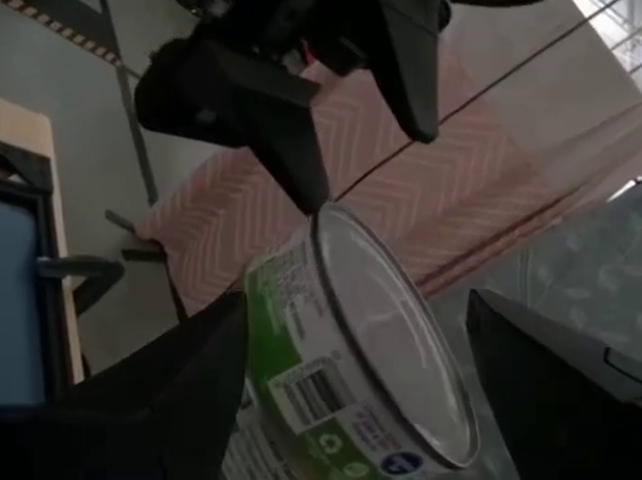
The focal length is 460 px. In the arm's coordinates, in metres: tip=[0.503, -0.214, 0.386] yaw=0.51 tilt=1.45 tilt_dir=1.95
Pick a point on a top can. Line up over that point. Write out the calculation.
Top can: pixel (350, 347)
Spot straight below the gripper: (321, 330)
Offset right in the picture ≈ 0.006 m
Offset up in the picture ≈ -0.004 m
Picture right, in the arm's axes = (cos(yaw), sin(yaw)) = (cos(0.51), sin(0.51)) = (0.873, 0.488)
Picture up, in the arm's axes = (-sin(yaw), cos(yaw)) = (-0.488, 0.873)
Move = offset right × picture right + offset up × picture up = 0.006 × (0.873, 0.488) + (-0.004) × (-0.488, 0.873) = (0.007, -0.001) m
Target = tip + move = (0.503, -0.214) + (0.007, -0.001) = (0.510, -0.215) m
Distance to move = √(0.007² + (-0.001)²) = 0.007 m
Lined up to begin with (within 0.02 m)? 0.007 < 0.02, so yes
